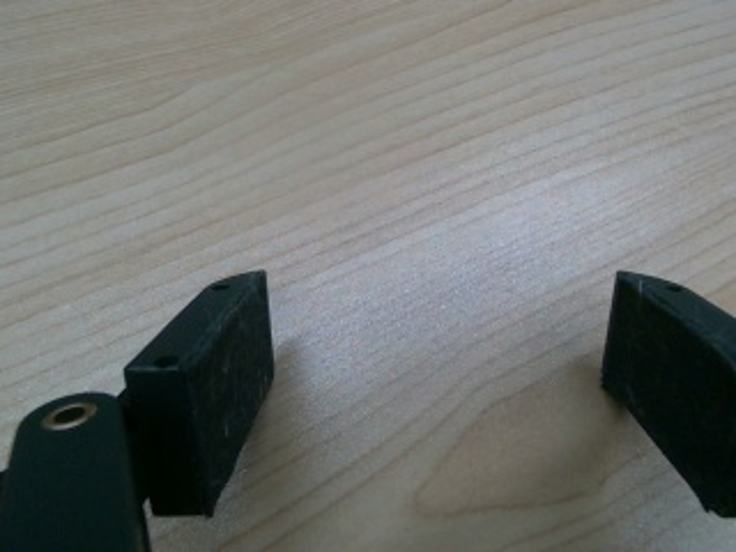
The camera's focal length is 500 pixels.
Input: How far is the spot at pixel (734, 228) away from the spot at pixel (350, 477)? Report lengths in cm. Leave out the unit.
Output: 11.0
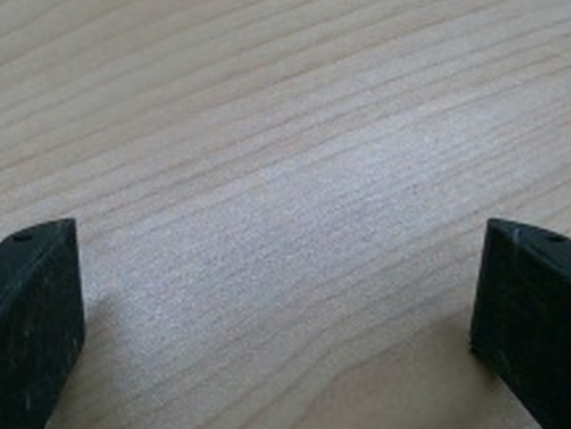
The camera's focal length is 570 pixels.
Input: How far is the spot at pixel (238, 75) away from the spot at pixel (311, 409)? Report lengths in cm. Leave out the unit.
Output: 7.9
